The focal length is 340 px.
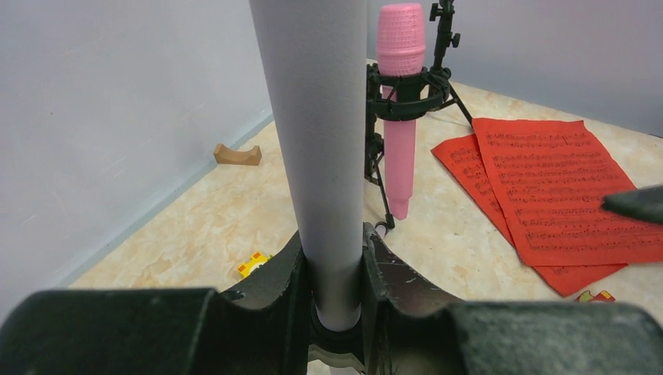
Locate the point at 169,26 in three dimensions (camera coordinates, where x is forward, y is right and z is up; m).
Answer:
(0.468, -0.235, 0.226)

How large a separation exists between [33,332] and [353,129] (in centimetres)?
5.5

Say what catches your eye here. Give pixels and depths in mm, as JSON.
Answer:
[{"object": "red sheet-music pages", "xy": [547, 187], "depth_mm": 514}, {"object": "silver tripod pole", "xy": [320, 141], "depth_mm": 66}, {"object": "small black tripod", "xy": [375, 164], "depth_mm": 476}, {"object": "worktop", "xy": [195, 226], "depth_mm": 502}, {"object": "pink microphone", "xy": [400, 148], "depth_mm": 353}]

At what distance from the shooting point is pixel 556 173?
536 millimetres

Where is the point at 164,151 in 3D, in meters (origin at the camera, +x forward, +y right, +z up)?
(0.535, -0.275, 0.058)

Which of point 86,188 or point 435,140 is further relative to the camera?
point 435,140

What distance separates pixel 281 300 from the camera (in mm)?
68

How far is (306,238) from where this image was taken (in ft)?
0.310

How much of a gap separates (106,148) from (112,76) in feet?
0.320

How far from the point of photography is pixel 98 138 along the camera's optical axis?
445 millimetres

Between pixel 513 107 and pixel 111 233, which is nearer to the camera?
pixel 111 233

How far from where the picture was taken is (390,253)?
0.348 ft

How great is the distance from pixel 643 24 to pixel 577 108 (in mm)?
172

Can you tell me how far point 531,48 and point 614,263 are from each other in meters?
0.444

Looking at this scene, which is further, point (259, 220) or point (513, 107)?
point (513, 107)

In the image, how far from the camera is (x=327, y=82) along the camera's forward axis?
0.189 ft

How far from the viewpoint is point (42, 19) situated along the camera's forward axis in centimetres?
35.4

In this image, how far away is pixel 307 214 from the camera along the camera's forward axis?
0.085 metres
